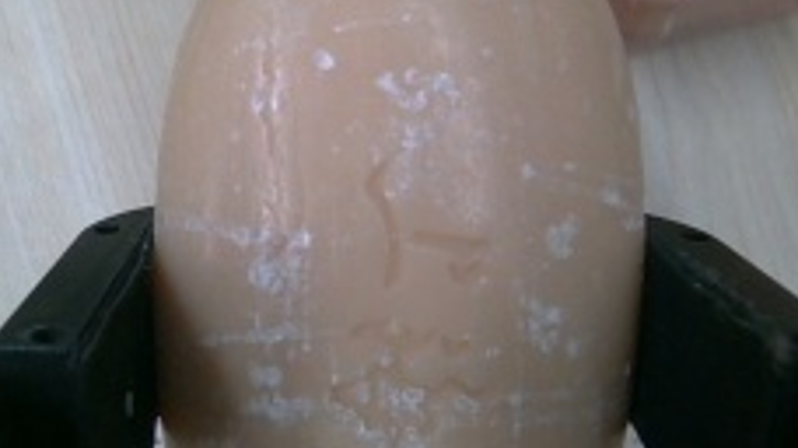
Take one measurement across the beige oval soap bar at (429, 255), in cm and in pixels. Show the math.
True size ≈ 4.8 cm
Opposite edges: (159, 255), (638, 255)
Size in pixels = 638 − 159 = 479 px
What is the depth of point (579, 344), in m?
0.07
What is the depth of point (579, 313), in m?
0.07
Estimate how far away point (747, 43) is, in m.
0.16
